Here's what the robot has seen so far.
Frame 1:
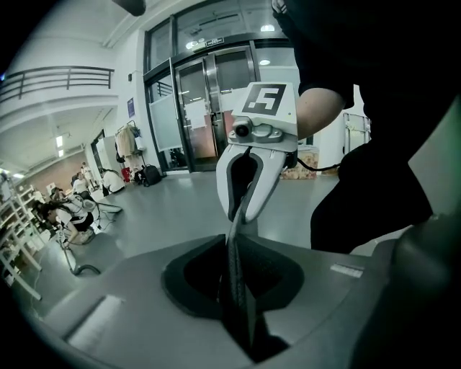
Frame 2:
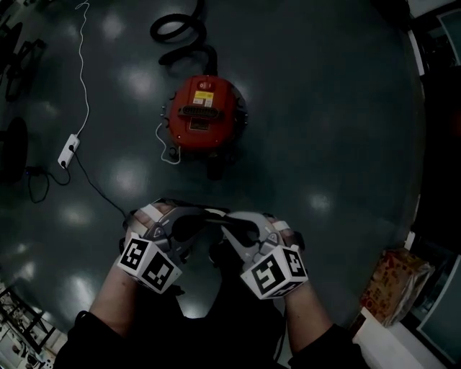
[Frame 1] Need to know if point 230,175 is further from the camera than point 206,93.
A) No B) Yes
A
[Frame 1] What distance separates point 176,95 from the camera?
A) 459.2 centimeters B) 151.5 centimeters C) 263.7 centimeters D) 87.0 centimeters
B
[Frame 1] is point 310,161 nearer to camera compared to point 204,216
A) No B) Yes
A
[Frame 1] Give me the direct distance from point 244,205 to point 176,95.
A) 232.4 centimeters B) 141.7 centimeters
A
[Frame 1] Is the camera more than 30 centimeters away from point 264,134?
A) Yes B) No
B
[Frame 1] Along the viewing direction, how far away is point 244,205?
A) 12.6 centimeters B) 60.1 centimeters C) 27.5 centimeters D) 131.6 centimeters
A
